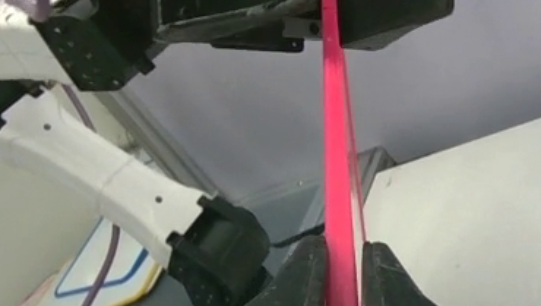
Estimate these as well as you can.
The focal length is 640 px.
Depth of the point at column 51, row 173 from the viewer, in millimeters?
Approximately 598 millimeters.
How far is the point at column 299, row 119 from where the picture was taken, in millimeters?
It's 858 millimeters away.
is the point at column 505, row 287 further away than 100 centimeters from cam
No.
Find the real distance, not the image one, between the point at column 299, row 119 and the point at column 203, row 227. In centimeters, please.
Just about 30.6 centimeters.
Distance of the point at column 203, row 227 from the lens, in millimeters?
I'd estimate 591 millimeters.
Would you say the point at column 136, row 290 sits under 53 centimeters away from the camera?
No.
